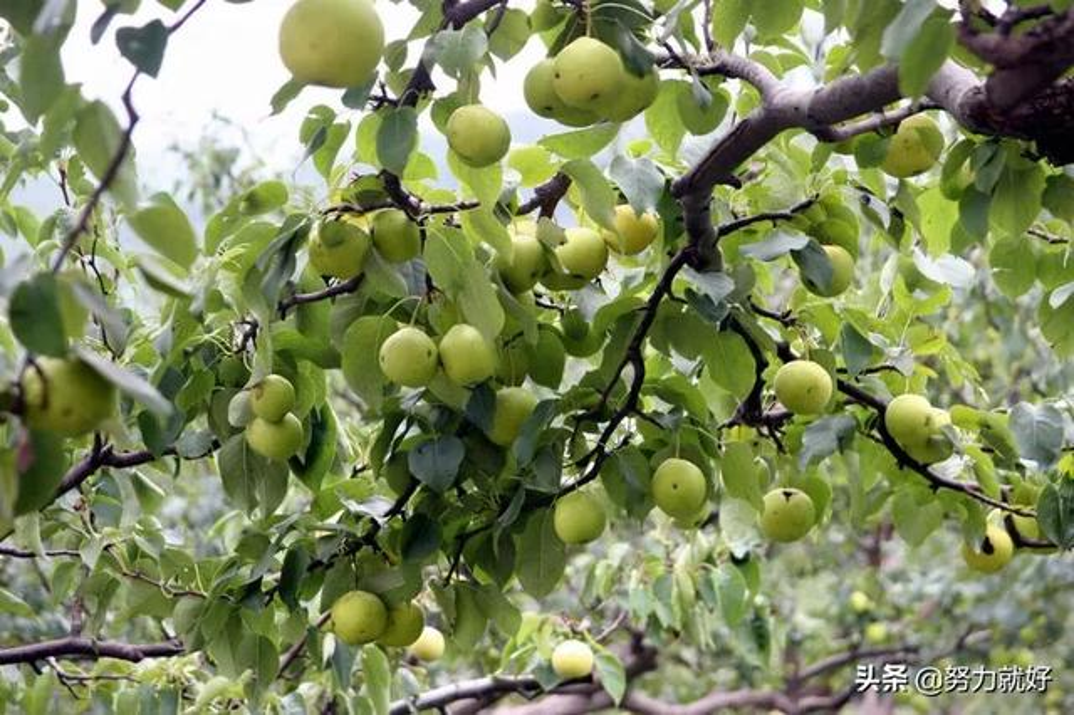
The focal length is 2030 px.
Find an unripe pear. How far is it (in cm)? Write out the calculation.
Pixel: (66, 396)
Edges: (22, 388), (114, 407)
Size in the image = sqrt((114 - 22)**2 + (407 - 388)**2) = 94 px
Actual size ~ 5.7 cm
Distance = focal length * actual size / size in the image = 2030 * 5.7 / 94 = 123.1 cm
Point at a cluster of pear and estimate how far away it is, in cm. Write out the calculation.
Pixel: (573, 252)
Edges: (499, 272), (658, 225)
Size in the image = sqrt((658 - 499)**2 + (272 - 225)**2) = 166 px
Actual size ~ 15.2 cm
Distance = focal length * actual size / size in the image = 2030 * 15.2 / 166 = 185.9 cm
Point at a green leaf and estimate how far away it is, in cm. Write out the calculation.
Pixel: (104, 150)
Edges: (84, 106), (133, 203)
Size in the image = sqrt((133 - 84)**2 + (203 - 106)**2) = 109 px
Actual size ~ 7.1 cm
Distance = focal length * actual size / size in the image = 2030 * 7.1 / 109 = 132.2 cm
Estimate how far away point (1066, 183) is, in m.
1.827
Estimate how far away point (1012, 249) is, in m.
2.068
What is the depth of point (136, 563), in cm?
230.6
